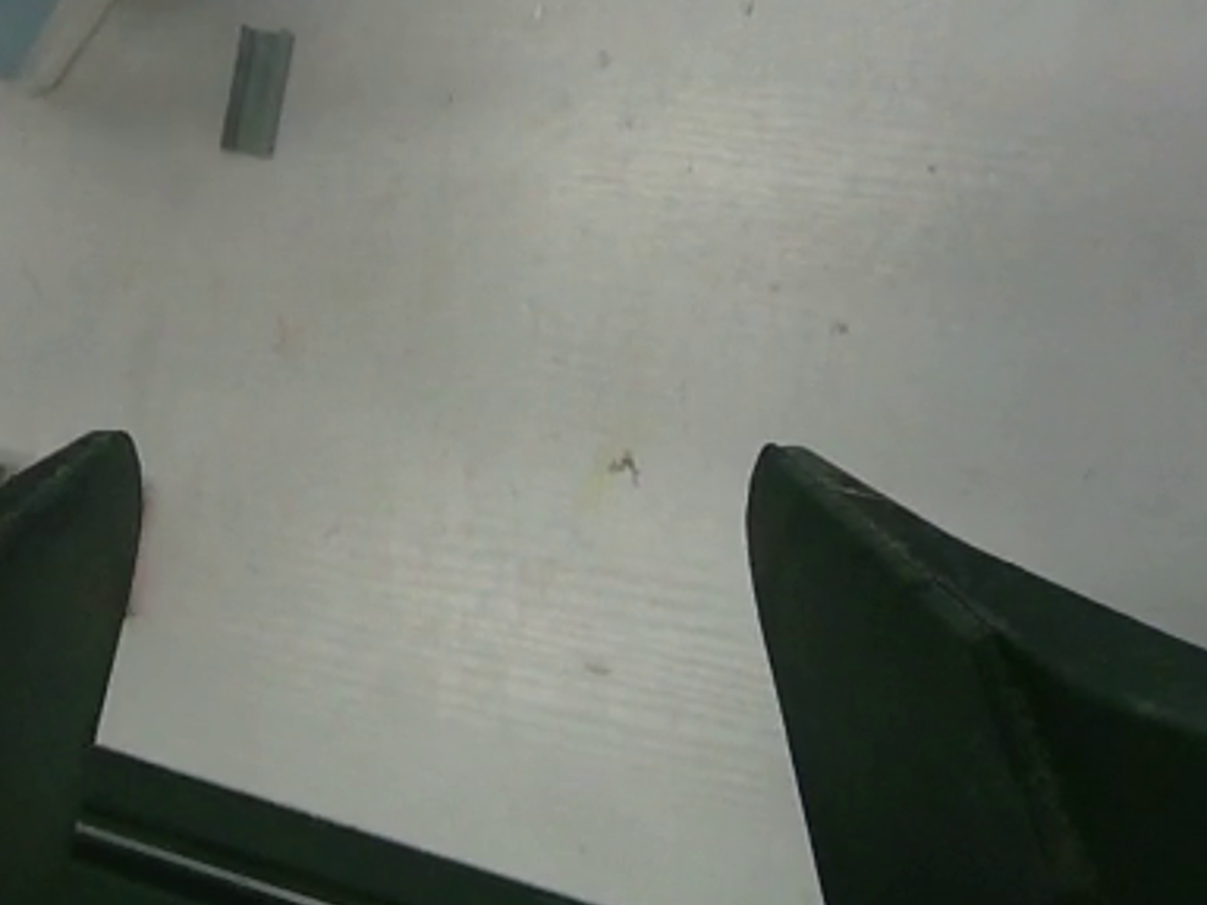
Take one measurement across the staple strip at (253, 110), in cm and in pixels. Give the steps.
Actual size ~ 3.6 cm
Opposite edges: (245, 155), (269, 29)
Size in the image = sqrt((269 - 245)**2 + (155 - 29)**2) = 128 px
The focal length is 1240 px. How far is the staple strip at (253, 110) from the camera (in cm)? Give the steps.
Distance = focal length * actual size / size in the image = 1240 * 3.6 / 128 = 34.9 cm
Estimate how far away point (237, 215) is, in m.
0.347
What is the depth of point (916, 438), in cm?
27.7
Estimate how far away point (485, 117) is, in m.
0.321
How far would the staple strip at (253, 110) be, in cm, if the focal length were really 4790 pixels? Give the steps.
Distance = focal length * actual size / size in the image = 4790 * 3.6 / 128 = 134.7 cm
